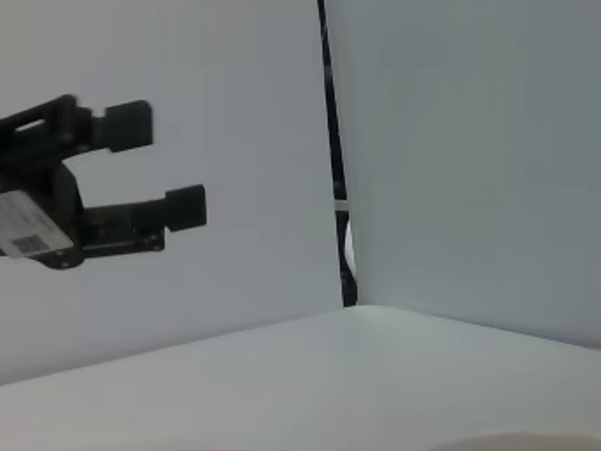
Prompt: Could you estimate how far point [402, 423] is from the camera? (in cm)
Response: 64 cm from the camera.

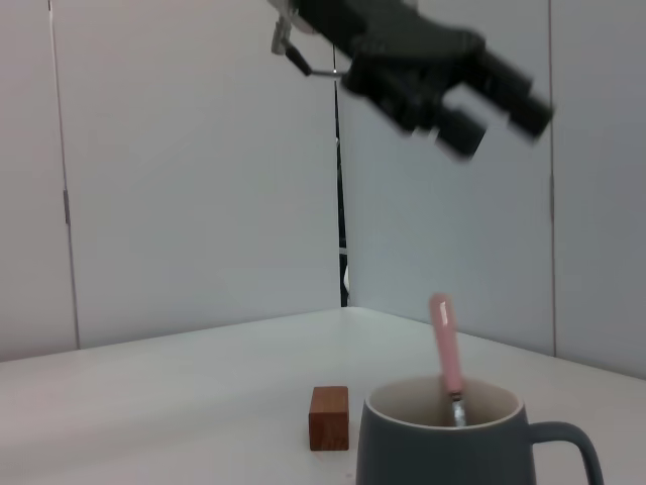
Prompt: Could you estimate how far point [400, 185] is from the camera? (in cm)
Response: 89 cm from the camera.

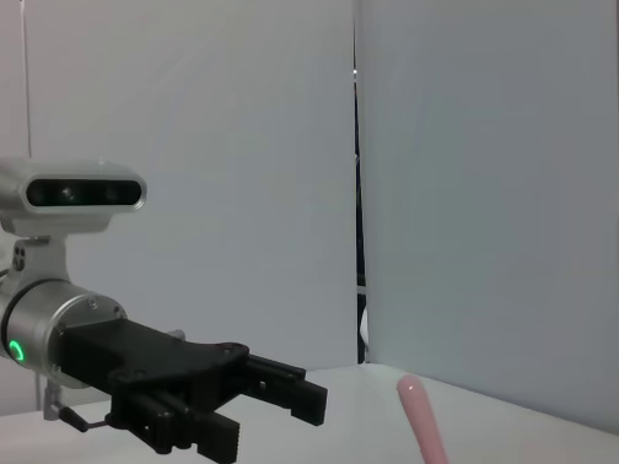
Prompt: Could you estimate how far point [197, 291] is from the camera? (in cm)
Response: 91 cm from the camera.

